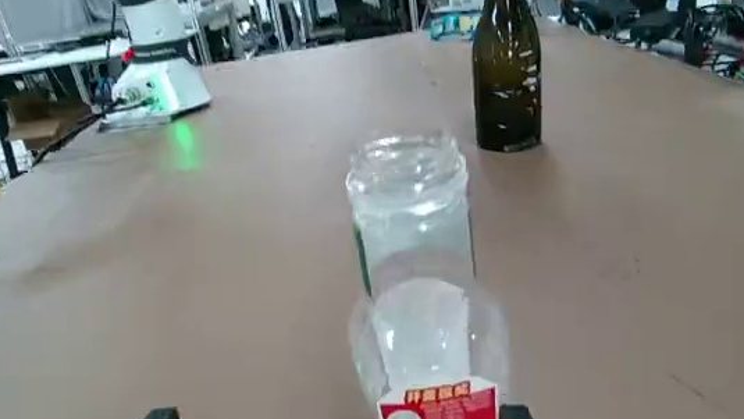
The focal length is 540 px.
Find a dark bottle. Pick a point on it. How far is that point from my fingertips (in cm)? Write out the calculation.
Where the fingertips would meet: pixel (344, 408), depth ≈ 15.6 cm
Dark bottle: pixel (506, 71), depth ≈ 65.7 cm
Forward = object depth - fingertip depth = 65.7 - 15.6 = 50.1 cm
Right of the fingertips ≈ 17.0 cm
Down from the fingertips ≈ -23.5 cm
Distance = √(forward² + right² + down²) = √(50.1² + 17.0² + (-23.5)²) = 57.9 cm
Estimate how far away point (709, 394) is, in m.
0.315
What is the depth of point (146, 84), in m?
1.097
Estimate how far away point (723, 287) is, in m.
0.399
